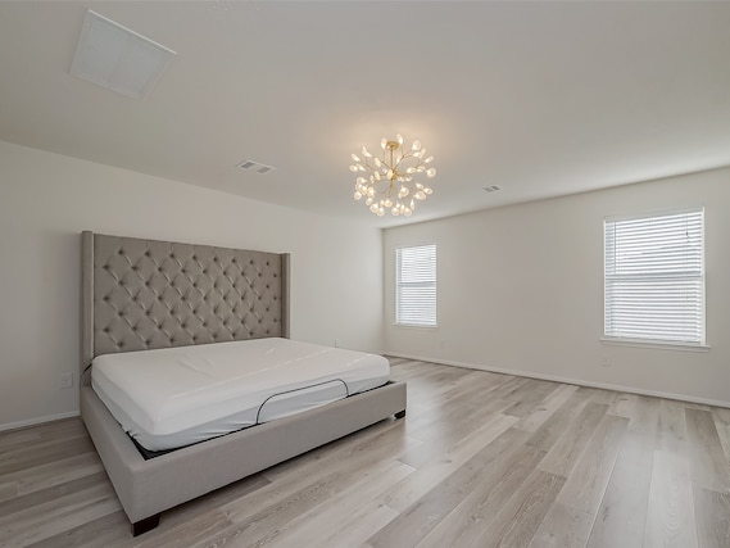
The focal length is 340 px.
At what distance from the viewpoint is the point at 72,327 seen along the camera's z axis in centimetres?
335

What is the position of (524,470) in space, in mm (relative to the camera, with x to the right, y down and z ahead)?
(1062, 1303, 2223)

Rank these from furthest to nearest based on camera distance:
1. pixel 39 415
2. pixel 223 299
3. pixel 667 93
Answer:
pixel 223 299, pixel 39 415, pixel 667 93

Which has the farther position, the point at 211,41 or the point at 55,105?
the point at 55,105

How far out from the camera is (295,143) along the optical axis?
2.92 m

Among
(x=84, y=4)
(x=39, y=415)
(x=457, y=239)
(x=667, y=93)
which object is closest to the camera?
(x=84, y=4)

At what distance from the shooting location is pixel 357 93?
7.11 ft

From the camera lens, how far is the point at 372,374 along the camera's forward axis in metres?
2.98

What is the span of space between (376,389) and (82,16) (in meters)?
2.95

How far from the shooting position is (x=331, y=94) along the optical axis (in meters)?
2.19

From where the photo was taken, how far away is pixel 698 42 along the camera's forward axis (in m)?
1.66

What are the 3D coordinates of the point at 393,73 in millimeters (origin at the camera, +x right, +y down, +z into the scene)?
(169, -1156, 1969)

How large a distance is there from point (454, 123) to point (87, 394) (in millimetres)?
3614

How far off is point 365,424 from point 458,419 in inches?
36.8

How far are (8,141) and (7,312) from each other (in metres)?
1.45

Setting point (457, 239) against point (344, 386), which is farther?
point (457, 239)

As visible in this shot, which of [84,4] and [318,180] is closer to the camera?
[84,4]

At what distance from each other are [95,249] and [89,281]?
0.30 m

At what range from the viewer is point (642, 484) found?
6.68 ft

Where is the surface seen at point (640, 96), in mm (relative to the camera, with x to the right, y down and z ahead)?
(1798, -1151, 2142)

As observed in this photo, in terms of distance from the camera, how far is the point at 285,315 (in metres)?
4.71

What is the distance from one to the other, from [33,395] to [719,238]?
21.9ft

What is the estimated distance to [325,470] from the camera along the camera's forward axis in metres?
2.28
